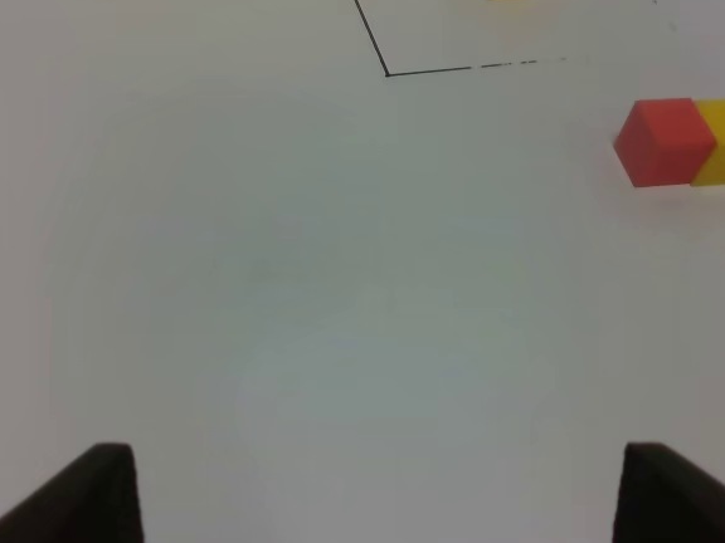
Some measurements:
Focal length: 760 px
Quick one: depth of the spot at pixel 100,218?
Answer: Roughly 42.9 centimeters.
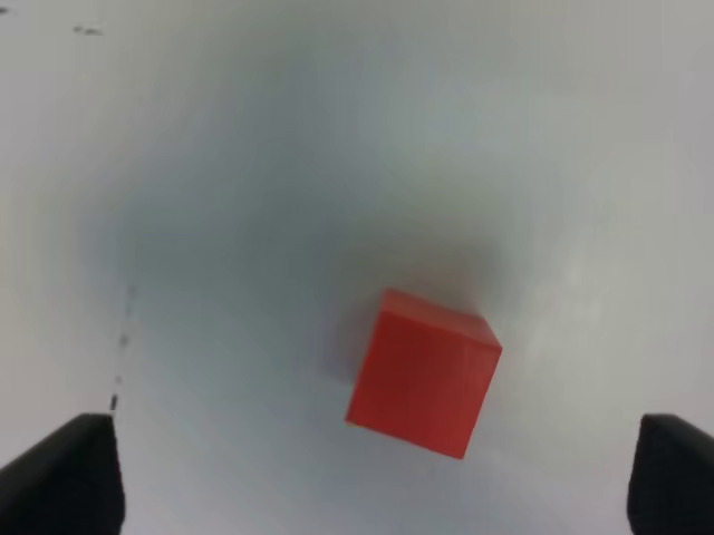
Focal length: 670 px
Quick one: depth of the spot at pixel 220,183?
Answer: Roughly 25.3 centimeters.
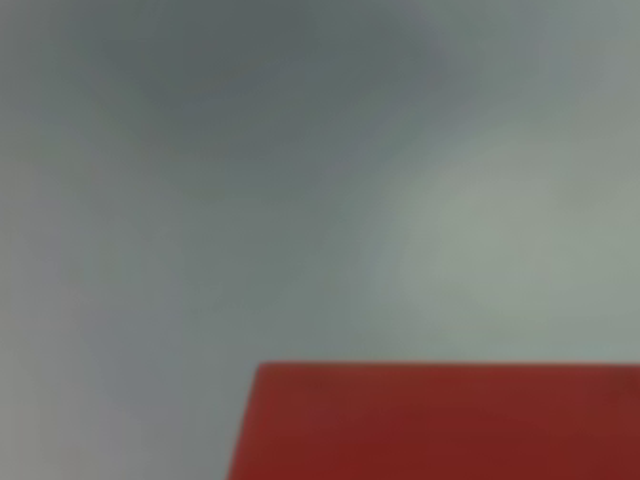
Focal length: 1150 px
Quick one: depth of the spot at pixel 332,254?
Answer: Roughly 26.7 centimeters.
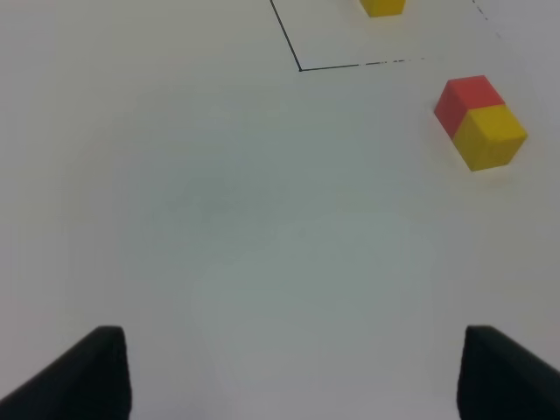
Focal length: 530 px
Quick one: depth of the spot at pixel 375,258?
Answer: Roughly 39.8 centimeters.
